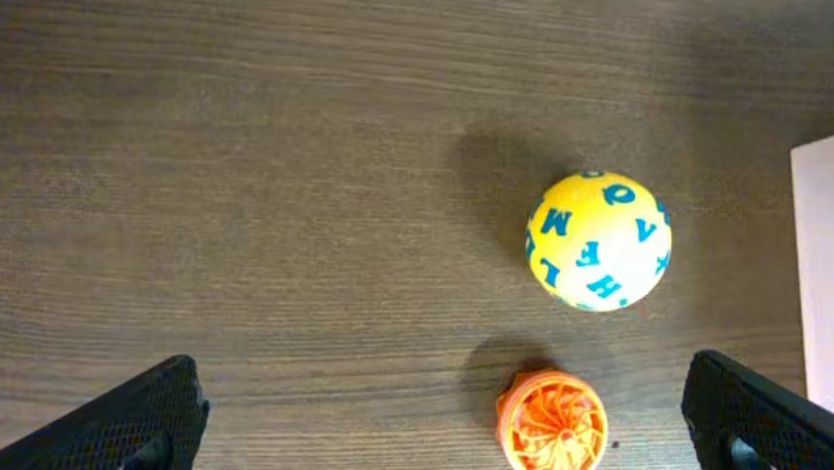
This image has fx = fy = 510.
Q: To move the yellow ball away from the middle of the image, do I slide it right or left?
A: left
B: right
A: B: right
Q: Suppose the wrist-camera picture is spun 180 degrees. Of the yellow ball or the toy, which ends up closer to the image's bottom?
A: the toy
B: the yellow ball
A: B: the yellow ball
